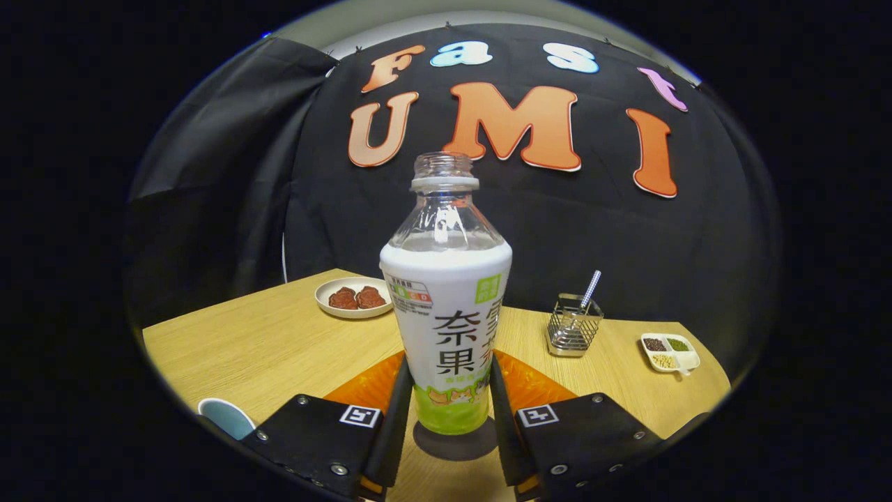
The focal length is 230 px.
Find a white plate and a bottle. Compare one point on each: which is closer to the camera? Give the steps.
White plate: at (354, 283), depth ≈ 53.2 cm
Bottle: at (447, 252), depth ≈ 7.8 cm
Depths: 7.8 < 53.2
Closer to the camera: bottle
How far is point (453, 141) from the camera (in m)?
0.504
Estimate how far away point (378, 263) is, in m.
0.687
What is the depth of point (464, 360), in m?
0.095
